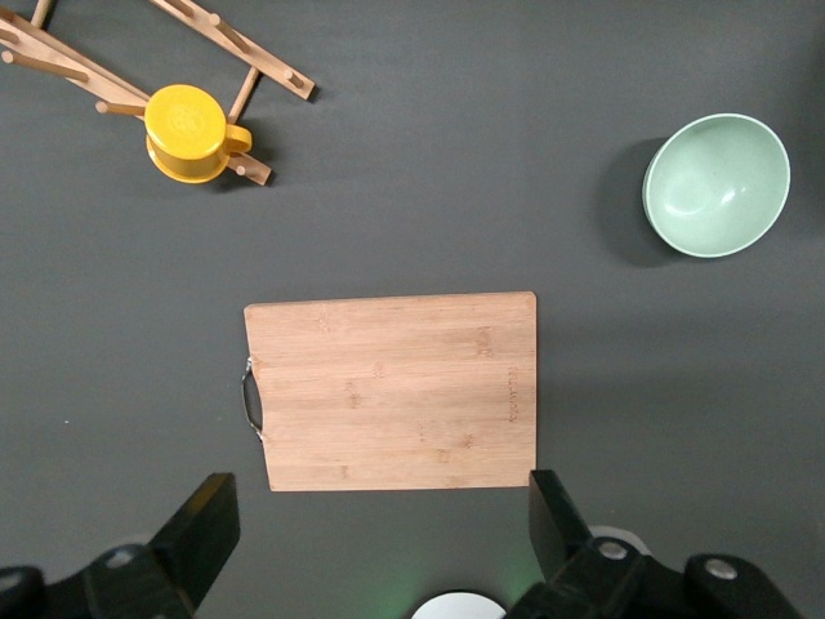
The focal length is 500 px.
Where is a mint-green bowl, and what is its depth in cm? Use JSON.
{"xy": [717, 181], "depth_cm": 51.7}
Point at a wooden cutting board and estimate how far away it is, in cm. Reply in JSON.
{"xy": [402, 392], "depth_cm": 59.0}
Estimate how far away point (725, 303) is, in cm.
55.8
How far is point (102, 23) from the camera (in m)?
0.520
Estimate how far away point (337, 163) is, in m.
0.542
